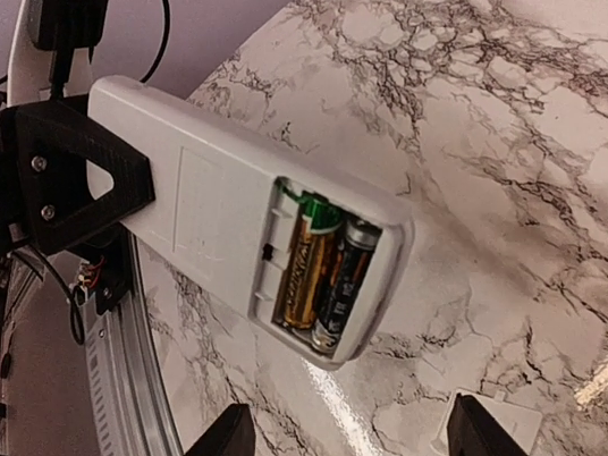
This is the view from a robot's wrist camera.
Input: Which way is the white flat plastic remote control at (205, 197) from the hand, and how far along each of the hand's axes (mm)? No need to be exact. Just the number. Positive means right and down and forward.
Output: -41, -47, 37
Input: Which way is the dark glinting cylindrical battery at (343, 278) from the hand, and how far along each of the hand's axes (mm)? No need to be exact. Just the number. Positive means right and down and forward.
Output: -2, -33, 18
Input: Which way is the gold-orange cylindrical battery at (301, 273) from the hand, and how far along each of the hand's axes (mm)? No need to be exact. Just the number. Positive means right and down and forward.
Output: -13, -32, 22
